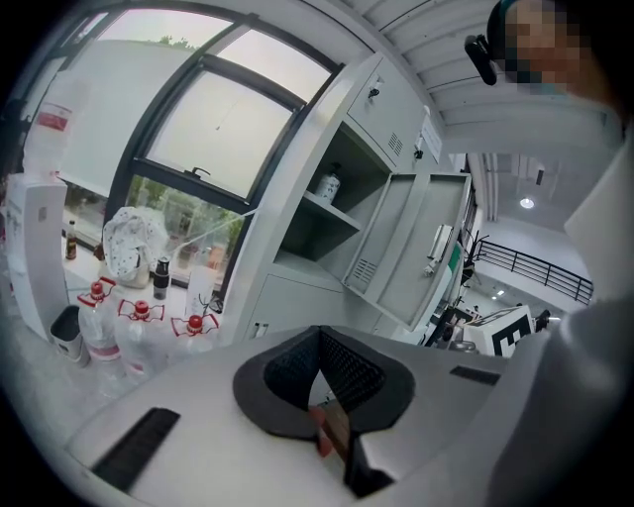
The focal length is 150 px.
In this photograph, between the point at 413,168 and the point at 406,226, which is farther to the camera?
the point at 413,168

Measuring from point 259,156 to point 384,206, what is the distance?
0.868 metres

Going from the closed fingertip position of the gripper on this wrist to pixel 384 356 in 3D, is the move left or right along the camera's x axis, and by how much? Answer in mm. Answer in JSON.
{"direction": "right", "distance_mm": 26}

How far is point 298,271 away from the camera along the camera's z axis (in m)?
0.390

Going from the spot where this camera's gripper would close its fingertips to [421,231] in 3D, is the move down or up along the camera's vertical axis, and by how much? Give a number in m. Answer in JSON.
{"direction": "up", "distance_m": 0.110}

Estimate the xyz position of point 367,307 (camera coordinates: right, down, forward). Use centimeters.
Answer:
(20.5, 22.6, 58.5)

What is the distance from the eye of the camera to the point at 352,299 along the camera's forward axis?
1.718 ft

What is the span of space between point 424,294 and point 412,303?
3.4cm

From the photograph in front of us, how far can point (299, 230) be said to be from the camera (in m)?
0.773

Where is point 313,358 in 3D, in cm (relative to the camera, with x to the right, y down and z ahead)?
(-0.3, 7.4, 9.2)

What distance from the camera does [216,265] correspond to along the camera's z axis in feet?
3.011

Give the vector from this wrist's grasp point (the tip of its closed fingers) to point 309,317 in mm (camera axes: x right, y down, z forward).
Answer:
(-34, 151, 344)

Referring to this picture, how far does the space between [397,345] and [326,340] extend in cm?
4.6

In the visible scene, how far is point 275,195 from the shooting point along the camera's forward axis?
444 millimetres

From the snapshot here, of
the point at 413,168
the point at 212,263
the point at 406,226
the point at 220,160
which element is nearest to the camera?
the point at 406,226

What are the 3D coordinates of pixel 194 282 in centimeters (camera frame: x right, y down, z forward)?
(-62.2, 15.0, 62.5)

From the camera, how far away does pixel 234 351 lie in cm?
6.7

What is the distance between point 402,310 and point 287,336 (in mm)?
327

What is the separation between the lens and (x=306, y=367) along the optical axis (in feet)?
0.275

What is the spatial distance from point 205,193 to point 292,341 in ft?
3.437

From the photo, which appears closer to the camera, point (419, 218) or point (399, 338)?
point (419, 218)

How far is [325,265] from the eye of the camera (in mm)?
613

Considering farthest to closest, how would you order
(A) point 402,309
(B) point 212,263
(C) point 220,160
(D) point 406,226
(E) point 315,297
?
(B) point 212,263 > (C) point 220,160 > (E) point 315,297 > (D) point 406,226 > (A) point 402,309

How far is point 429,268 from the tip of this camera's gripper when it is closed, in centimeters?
30.0

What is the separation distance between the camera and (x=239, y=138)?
74.8 cm

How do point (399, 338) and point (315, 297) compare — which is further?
point (399, 338)

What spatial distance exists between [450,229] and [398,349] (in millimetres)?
354
